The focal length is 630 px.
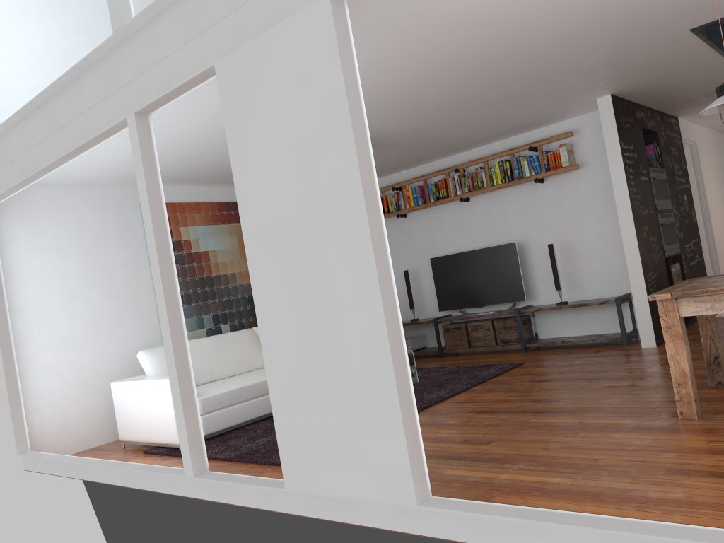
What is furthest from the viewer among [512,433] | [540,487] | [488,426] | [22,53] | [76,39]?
[76,39]

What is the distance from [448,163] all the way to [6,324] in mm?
5272

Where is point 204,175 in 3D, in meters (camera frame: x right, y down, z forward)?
(-1.67, -1.02, 6.67)

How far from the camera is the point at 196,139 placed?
206 inches

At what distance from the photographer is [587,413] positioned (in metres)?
4.10

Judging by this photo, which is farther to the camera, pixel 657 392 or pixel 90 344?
pixel 90 344

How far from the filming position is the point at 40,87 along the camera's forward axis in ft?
19.6

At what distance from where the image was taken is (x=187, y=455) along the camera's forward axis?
3.54 m

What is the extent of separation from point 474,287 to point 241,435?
3.68 metres

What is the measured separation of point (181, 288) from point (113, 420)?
1529mm

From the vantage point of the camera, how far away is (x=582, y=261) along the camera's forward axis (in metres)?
7.02

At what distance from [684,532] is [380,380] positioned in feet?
3.85

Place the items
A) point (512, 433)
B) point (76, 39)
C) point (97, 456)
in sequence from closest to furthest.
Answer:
1. point (512, 433)
2. point (97, 456)
3. point (76, 39)

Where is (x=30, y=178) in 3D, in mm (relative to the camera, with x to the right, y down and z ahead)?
(-2430, -682, 4599)

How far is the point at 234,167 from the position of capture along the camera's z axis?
3.03 metres

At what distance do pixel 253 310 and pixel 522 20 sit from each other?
4.75 m

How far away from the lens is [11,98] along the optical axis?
5772 mm

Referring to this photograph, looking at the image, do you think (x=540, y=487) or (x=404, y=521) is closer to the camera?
(x=404, y=521)

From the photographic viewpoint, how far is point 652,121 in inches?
279

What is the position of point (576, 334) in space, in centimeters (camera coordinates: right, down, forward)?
(245, 71, 715)

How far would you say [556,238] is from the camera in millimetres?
7194

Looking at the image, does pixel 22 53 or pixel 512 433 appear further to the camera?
pixel 22 53

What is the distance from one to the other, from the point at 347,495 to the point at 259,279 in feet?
3.49
